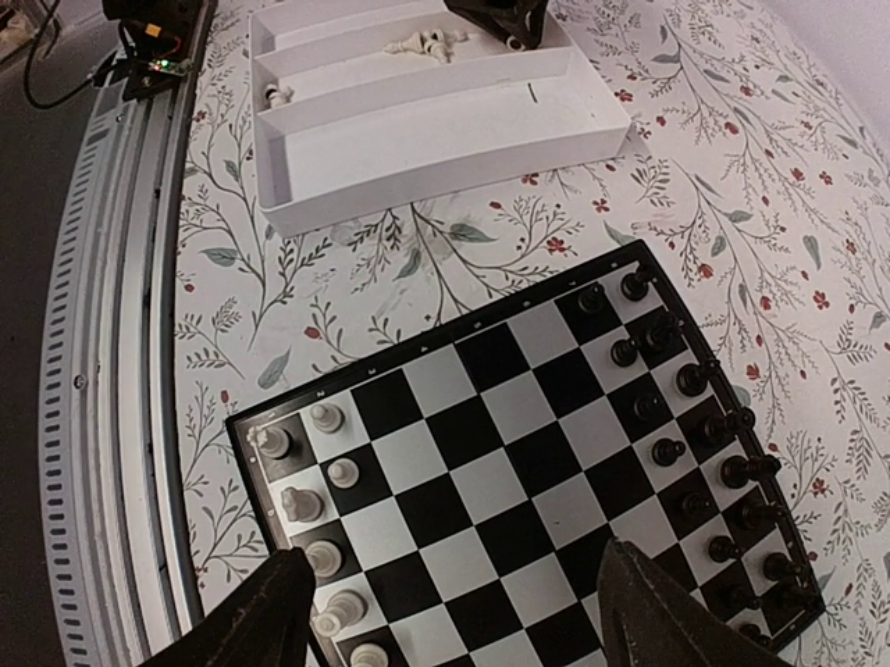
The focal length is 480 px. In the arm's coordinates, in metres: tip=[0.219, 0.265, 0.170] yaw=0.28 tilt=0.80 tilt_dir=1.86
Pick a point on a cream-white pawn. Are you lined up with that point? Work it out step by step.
Cream-white pawn: at (348, 607)
Where the gripper would land if lowered straight down: (456, 532)
Gap right in the picture ≈ -0.056 m
Gap up in the picture ≈ -0.041 m
Picture right, in the arm's axes = (cos(yaw), sin(yaw)) = (cos(0.28), sin(0.28)) = (0.961, 0.276)
Picture up, in the arm's axes = (-sin(yaw), cos(yaw)) = (-0.276, 0.961)
Move = gap right × picture right + gap up × picture up = -0.056 × (0.961, 0.276) + (-0.041) × (-0.276, 0.961) = (-0.042, -0.055) m
Goal = tip + move = (0.219, 0.265) + (-0.042, -0.055) = (0.177, 0.210) m
Distance to move = √((-0.042)² + (-0.055)²) = 0.069 m
Lined up (within 0.02 m)? 0.069 ≥ 0.02, so no
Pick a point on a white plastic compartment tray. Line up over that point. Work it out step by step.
White plastic compartment tray: at (381, 131)
Where the gripper would land if lowered straight down: (456, 532)
Gap right in the picture ≈ -0.050 m
Gap up in the picture ≈ 0.281 m
Picture right, in the arm's axes = (cos(yaw), sin(yaw)) = (cos(0.28), sin(0.28)) = (0.961, 0.276)
Picture up, in the arm's axes = (-sin(yaw), cos(yaw)) = (-0.276, 0.961)
Move = gap right × picture right + gap up × picture up = -0.050 × (0.961, 0.276) + 0.281 × (-0.276, 0.961) = (-0.126, 0.256) m
Goal = tip + move = (0.219, 0.265) + (-0.126, 0.256) = (0.093, 0.521) m
Distance to move = √((-0.126)² + 0.256²) = 0.285 m
Lined up to begin with (within 0.02 m)? 0.285 ≥ 0.02, so no
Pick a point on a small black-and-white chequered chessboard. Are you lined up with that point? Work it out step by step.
Small black-and-white chequered chessboard: at (492, 434)
Where the gripper would land if lowered straight down: (456, 532)
Gap right in the picture ≈ 0.021 m
Gap up in the picture ≈ 0.051 m
Picture right, in the arm's axes = (cos(yaw), sin(yaw)) = (cos(0.28), sin(0.28)) = (0.961, 0.276)
Picture up, in the arm's axes = (-sin(yaw), cos(yaw)) = (-0.276, 0.961)
Move = gap right × picture right + gap up × picture up = 0.021 × (0.961, 0.276) + 0.051 × (-0.276, 0.961) = (0.006, 0.055) m
Goal = tip + move = (0.219, 0.265) + (0.006, 0.055) = (0.225, 0.320) m
Distance to move = √(0.006² + 0.055²) = 0.055 m
Lined up (within 0.02 m)? 0.055 ≥ 0.02, so no
